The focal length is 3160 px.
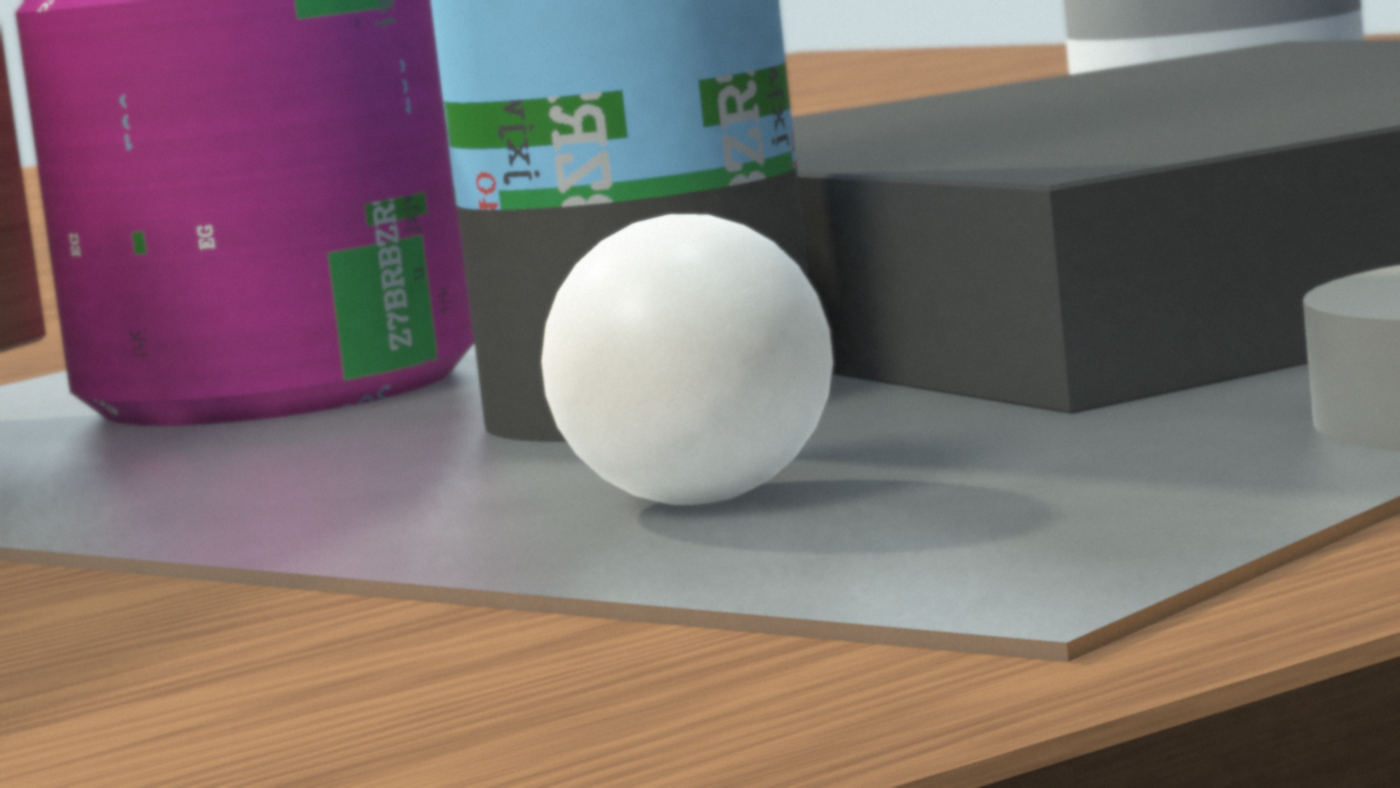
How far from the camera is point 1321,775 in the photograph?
35.3cm

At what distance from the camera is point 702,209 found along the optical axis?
0.529m

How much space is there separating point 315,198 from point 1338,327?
0.212 metres

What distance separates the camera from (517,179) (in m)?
0.530

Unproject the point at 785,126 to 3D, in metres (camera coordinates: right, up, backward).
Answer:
(0.015, 0.046, -0.544)

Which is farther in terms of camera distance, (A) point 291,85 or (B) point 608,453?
(A) point 291,85

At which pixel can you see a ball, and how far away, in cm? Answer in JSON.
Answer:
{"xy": [687, 359], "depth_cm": 44.6}

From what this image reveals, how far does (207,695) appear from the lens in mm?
395

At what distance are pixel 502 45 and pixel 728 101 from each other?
3.9 centimetres

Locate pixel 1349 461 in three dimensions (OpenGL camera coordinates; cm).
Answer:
(9.2, -1.0, -44.8)

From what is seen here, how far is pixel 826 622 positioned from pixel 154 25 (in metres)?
0.245

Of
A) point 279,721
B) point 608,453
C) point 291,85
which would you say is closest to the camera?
point 279,721

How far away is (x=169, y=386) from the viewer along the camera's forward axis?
23.38 inches

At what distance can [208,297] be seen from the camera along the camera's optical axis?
1.932 ft

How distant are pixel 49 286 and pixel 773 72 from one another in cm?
41.7

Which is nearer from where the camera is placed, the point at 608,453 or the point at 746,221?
the point at 608,453

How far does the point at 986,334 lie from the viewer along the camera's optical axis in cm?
52.5

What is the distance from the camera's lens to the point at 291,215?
1.929ft
